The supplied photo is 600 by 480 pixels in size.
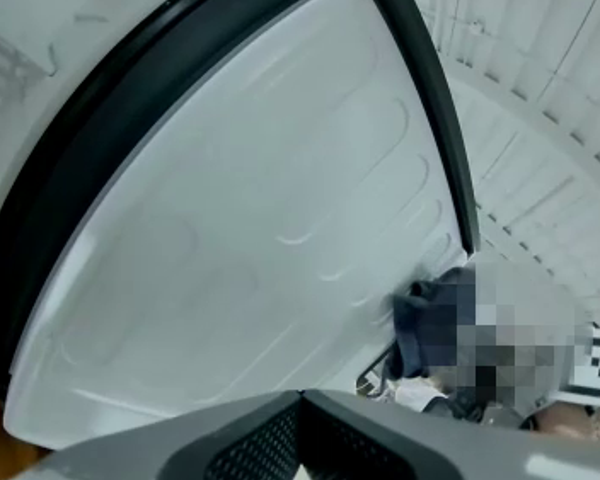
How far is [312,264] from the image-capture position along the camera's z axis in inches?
8.34

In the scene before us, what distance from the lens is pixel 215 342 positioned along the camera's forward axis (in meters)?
0.20

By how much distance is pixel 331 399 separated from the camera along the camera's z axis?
9.0 centimetres

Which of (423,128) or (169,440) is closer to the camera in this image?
(169,440)

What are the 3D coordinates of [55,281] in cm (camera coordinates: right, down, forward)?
(-14.4, 2.2, 11.5)

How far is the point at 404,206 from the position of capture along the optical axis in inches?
9.17

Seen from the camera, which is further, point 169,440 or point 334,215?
point 334,215

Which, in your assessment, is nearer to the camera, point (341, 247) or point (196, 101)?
point (196, 101)

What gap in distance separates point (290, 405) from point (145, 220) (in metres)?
0.13

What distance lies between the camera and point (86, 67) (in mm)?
113

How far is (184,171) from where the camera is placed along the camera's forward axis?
140mm

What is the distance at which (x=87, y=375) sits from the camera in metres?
0.15

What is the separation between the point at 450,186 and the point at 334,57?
7.00 inches

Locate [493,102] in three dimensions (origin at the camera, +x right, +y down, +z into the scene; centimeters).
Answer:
(137.3, -100.2, 150.1)

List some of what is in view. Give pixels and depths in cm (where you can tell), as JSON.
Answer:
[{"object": "door liner", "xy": [249, 244], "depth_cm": 17.9}, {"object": "cloth", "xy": [428, 324]}]

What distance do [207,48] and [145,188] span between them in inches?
3.13

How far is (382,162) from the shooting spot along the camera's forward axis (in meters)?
0.20

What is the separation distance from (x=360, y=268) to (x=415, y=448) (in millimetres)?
189
